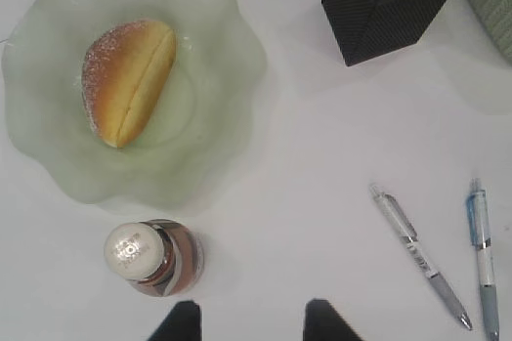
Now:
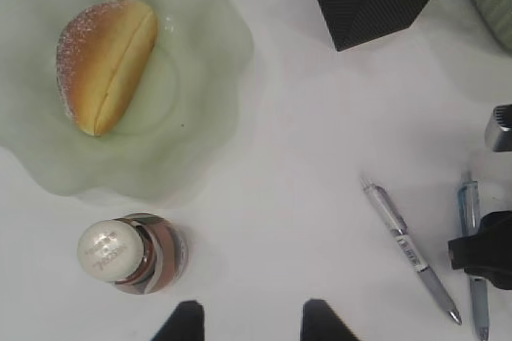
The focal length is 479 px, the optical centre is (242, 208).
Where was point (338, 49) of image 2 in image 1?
[348, 64]
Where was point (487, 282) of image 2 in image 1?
[496, 288]
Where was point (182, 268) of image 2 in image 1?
[199, 272]
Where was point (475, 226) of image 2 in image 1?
[483, 233]
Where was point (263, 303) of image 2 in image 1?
[277, 308]
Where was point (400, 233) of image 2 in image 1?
[410, 240]
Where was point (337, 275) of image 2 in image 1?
[349, 280]
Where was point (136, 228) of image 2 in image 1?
[157, 230]
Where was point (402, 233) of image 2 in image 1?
[412, 240]
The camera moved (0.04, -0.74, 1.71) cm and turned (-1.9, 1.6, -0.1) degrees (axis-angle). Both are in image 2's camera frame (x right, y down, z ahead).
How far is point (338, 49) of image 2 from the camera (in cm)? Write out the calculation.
Match in image 1: (348, 64)
Lens distortion: small
Without the rotation = (348, 64) rotated by (1.9, -1.6, 0.1) degrees = (335, 48)
Disparity in x = 335 - 338 = -3 px, too small to triangulate
Estimated depth ≈ 43.3 cm
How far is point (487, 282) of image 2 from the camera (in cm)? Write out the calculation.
Match in image 1: (496, 288)
Lens distortion: small
Without the rotation = (496, 288) rotated by (1.9, -1.6, 0.1) degrees = (478, 271)
Disparity in y = 271 - 282 = -11 px
Pixels from centre = 271 - 208 = 63 px
Depth = (focal length * move down - pixels from centre * move ahead) / disparity = (479 * (-0.74) - 63 * 1.71) / (-11) = (-354.46 - 107.73) / (-11) = -462.19 / (-11) = 42.0 cm
